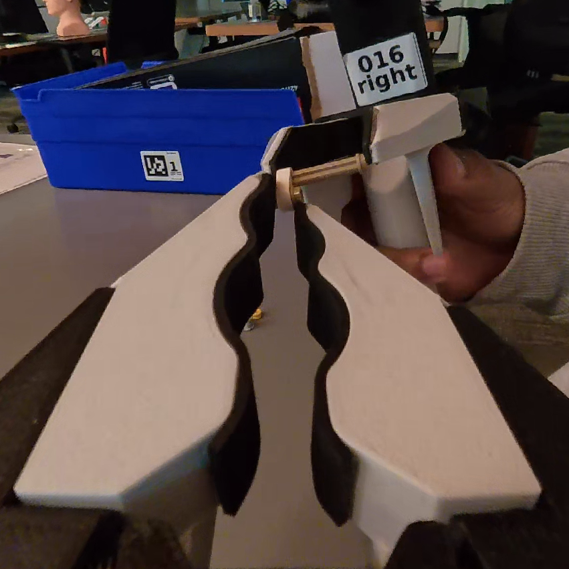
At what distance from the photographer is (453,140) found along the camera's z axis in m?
0.236

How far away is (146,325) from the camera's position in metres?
0.090

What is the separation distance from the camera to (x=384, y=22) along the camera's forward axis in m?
0.264

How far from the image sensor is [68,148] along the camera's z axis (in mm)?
527

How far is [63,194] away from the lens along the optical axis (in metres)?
0.544

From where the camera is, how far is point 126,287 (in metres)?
0.098

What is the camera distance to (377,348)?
86 mm

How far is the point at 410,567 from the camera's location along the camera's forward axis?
59 millimetres

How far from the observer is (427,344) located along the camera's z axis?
3.41 inches
